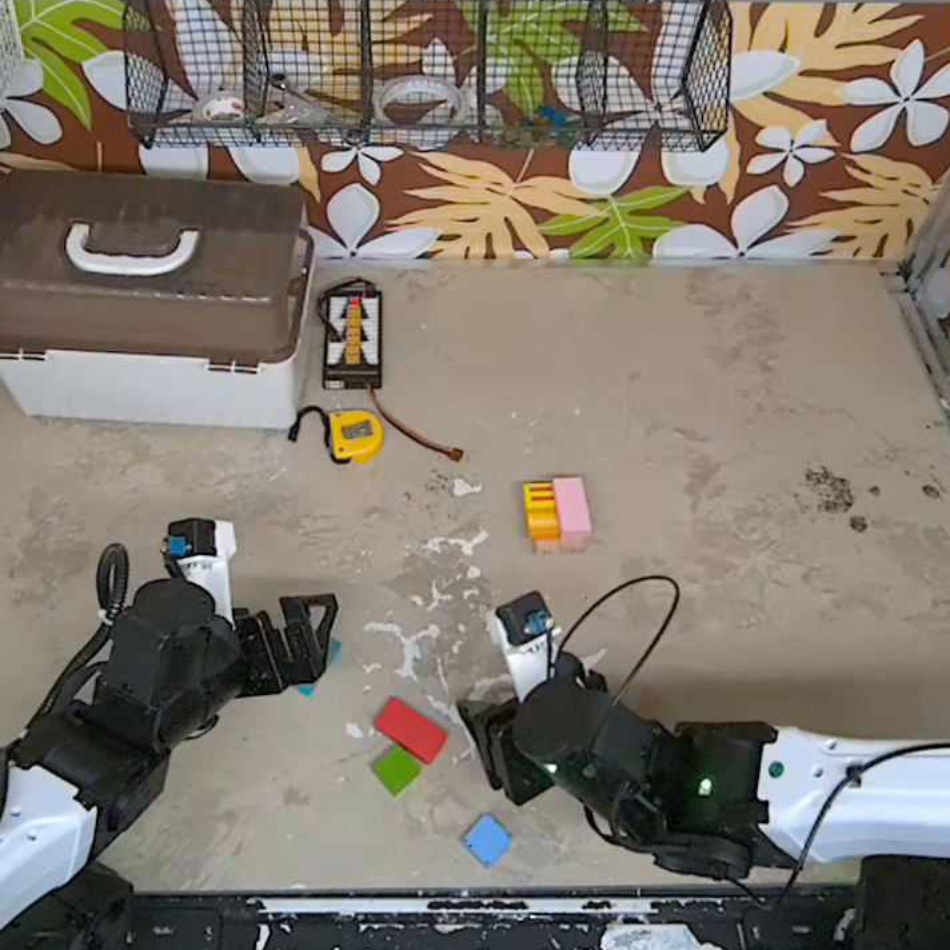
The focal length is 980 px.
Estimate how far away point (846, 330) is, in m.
1.174
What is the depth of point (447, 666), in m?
0.907
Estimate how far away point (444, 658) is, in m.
0.913
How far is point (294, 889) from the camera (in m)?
0.789
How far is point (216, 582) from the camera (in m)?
0.773
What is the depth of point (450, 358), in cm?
114.2
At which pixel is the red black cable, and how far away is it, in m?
(451, 451), 1.051 m
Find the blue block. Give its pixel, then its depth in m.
(489, 841), 0.808 m
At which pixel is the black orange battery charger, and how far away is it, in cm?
(351, 331), 114.2 cm
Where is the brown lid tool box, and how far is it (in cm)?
(140, 326), 96.6 cm
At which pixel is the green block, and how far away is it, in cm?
(398, 770), 84.8 cm
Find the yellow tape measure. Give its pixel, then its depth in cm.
(358, 436), 104.2 cm
